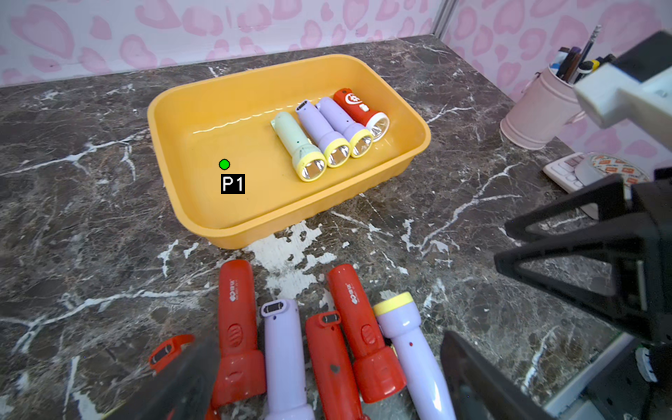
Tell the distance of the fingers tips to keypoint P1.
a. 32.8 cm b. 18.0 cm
a
